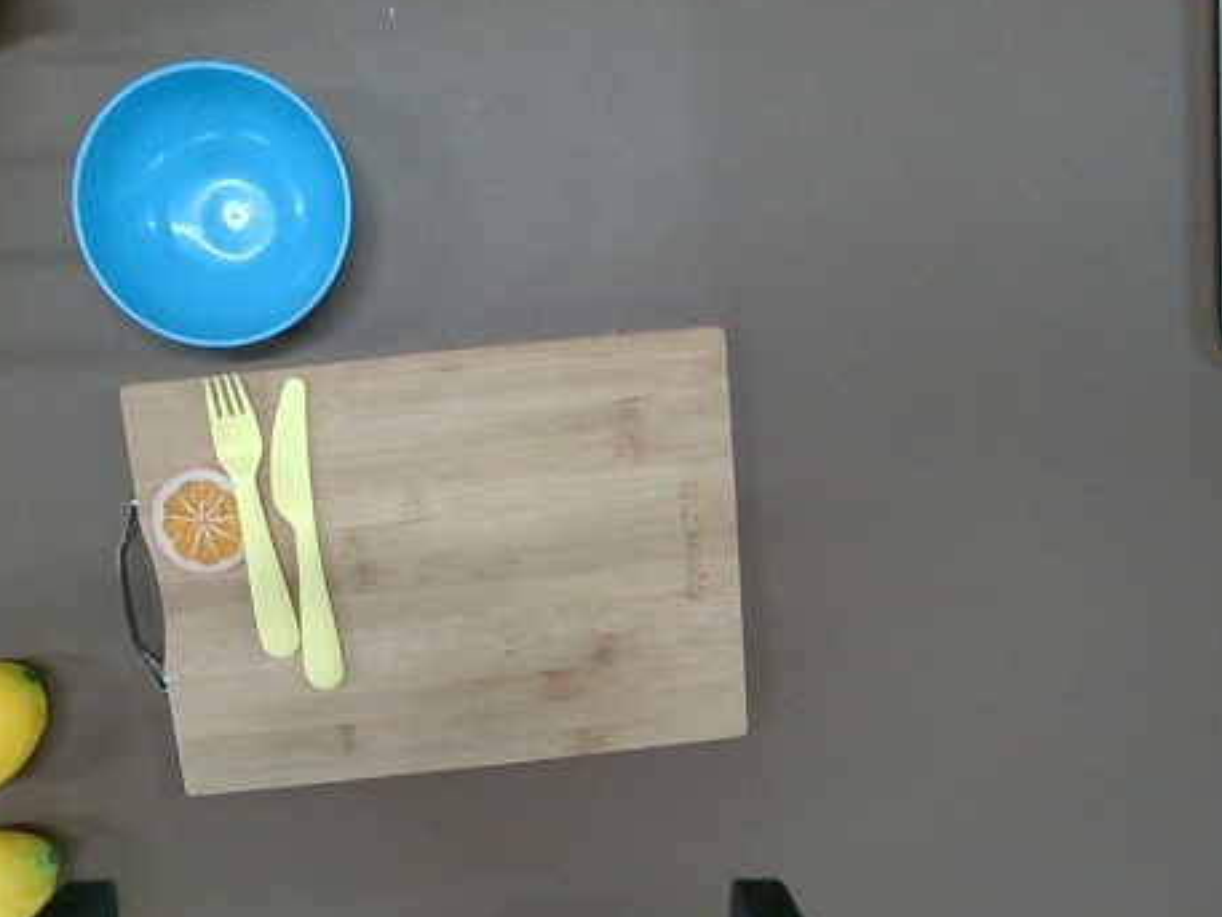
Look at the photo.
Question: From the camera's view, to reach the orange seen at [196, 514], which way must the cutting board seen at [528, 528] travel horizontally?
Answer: left

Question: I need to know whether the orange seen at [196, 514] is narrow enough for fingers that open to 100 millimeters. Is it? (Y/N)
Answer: Y

